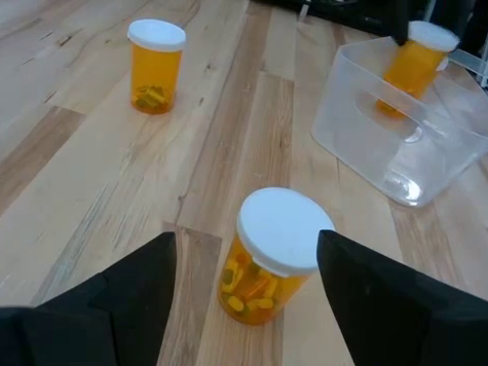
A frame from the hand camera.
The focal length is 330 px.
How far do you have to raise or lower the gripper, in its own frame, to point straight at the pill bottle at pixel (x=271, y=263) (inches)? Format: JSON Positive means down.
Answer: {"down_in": 0.9}
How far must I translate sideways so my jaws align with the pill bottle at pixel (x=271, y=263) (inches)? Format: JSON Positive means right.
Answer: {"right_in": 0.5}
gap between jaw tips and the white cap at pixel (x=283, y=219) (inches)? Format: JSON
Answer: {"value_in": 2.0}
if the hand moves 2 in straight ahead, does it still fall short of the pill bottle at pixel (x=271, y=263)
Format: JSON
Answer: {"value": false}
